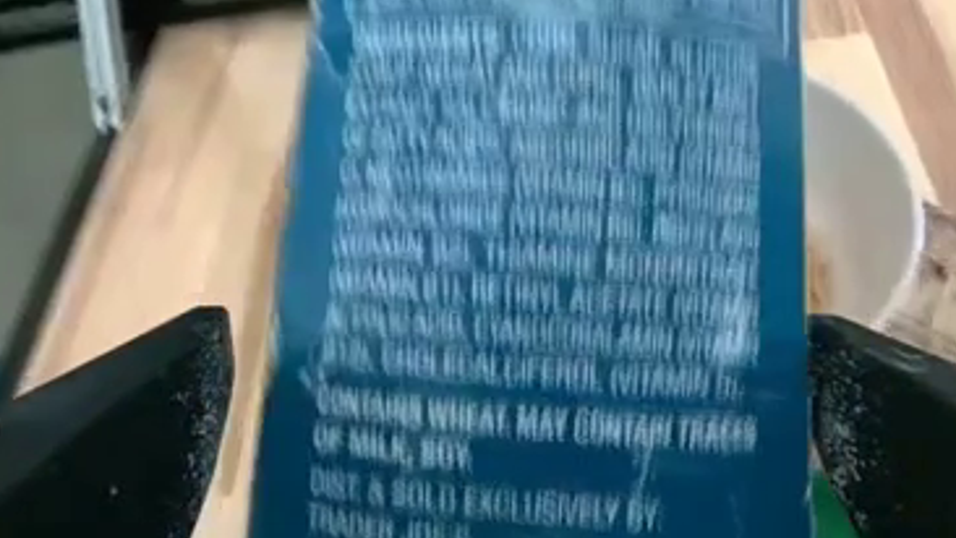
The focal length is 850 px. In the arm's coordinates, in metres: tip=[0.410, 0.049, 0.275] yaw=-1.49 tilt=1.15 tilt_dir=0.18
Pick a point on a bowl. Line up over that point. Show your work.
Bowl: pixel (858, 181)
Going straight down, the gripper lands at: (524, 346)
Gap right in the picture ≈ 0.125 m
Gap up in the picture ≈ 0.192 m
Picture right, in the arm's axes = (cos(yaw), sin(yaw)) = (cos(-1.49), sin(-1.49)) = (0.081, -0.997)
Picture up, in the arm's axes = (-sin(yaw), cos(yaw)) = (0.997, 0.081)
Move = gap right × picture right + gap up × picture up = 0.125 × (0.081, -0.997) + 0.192 × (0.997, 0.081) = (0.202, -0.109) m
New position = tip + move = (0.410, 0.049) + (0.202, -0.109) = (0.612, -0.060) m
Length of the move = √(0.202² + (-0.109)²) = 0.230 m
Already lined up (within 0.02 m)? 0.230 ≥ 0.02, so no
